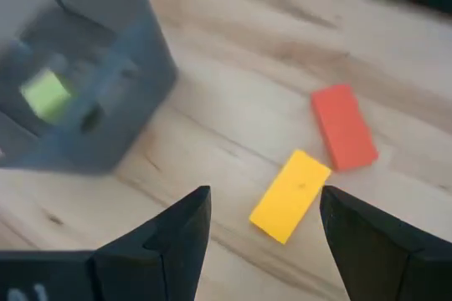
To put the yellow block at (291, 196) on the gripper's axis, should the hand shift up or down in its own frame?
It's down in the gripper's frame.
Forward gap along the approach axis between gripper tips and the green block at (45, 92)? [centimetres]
The green block at (45, 92): 11.8 centimetres.
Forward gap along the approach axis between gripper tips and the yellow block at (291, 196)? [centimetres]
The yellow block at (291, 196): 6.6 centimetres.
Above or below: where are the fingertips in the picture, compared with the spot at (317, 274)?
The fingertips appear above the spot at (317, 274) in the picture.
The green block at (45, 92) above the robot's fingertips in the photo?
Yes.
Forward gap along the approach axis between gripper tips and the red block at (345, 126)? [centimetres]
The red block at (345, 126): 9.1 centimetres.
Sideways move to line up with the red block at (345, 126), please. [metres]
0.063 metres right, more or less.
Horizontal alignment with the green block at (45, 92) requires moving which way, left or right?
That's left.
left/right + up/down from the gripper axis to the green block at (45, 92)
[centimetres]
Shift 16.5 centimetres left and 2.5 centimetres up.
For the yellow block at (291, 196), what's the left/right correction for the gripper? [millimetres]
About 23 millimetres right, I think.
